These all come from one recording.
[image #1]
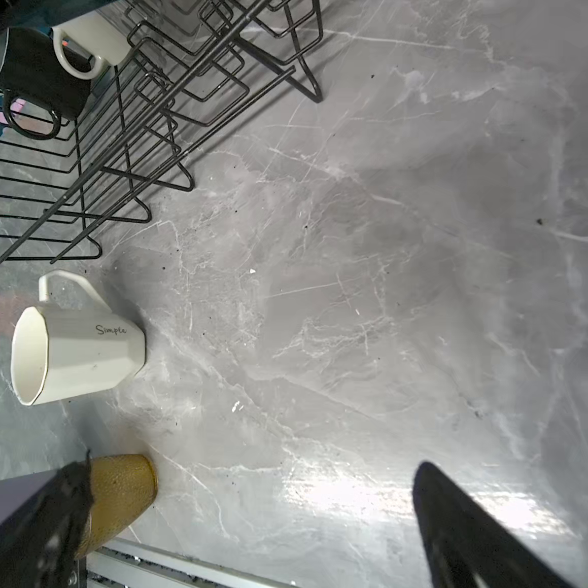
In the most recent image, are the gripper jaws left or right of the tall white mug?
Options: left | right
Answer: right
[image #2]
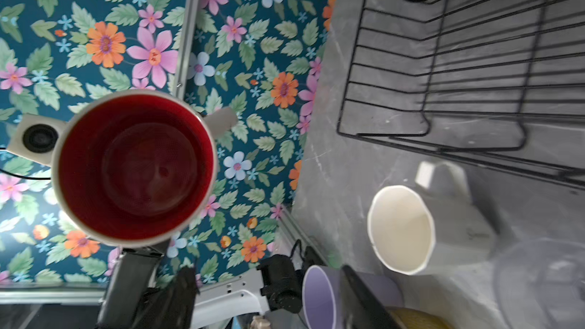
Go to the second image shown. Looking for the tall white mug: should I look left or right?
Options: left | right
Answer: right
